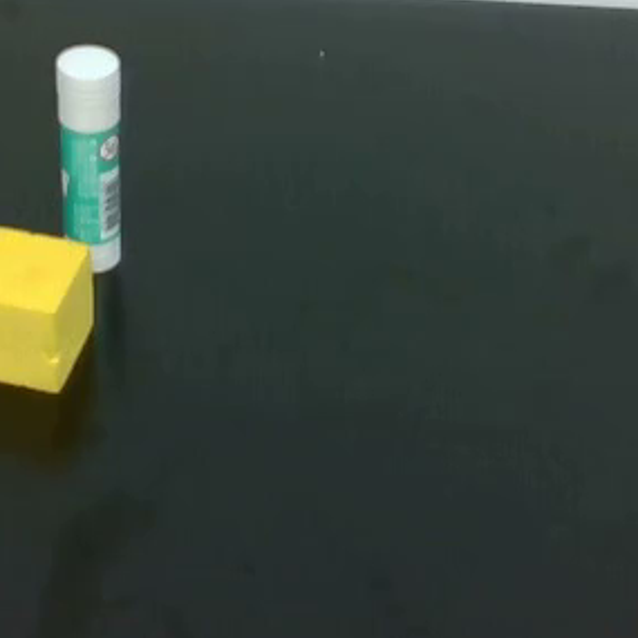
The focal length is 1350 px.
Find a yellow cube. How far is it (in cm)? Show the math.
Location: (21, 296)
Endpoints: (6, 381), (36, 236)
Size in pixels = √((36 − 6)² + (381 − 236)²) = 148 px
Real size ≈ 3.9 cm
Depth = focal length × real size / size in pixels = 1350 × 3.9 / 148 = 35.6 cm
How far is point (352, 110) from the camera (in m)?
0.467
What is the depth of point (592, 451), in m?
0.356
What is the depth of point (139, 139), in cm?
44.7
